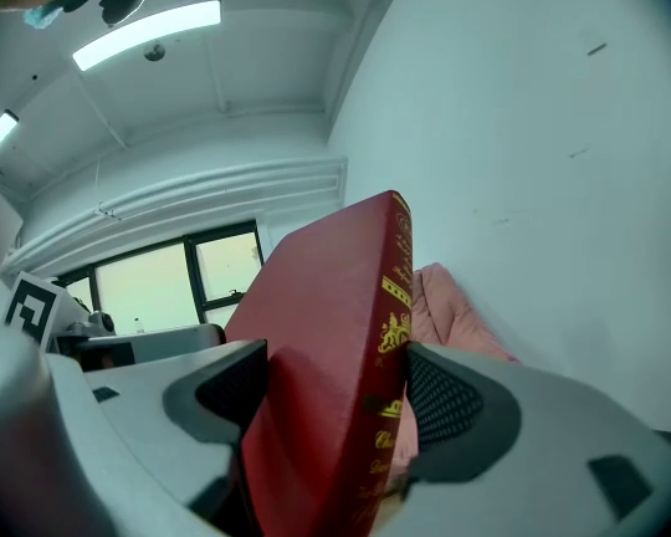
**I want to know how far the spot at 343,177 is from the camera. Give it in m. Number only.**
1.913

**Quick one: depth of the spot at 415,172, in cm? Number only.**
99.8

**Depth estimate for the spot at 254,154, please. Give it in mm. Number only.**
1781

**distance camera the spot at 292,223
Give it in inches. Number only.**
79.6

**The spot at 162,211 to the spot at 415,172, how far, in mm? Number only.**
2324

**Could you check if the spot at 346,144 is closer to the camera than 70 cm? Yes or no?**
No

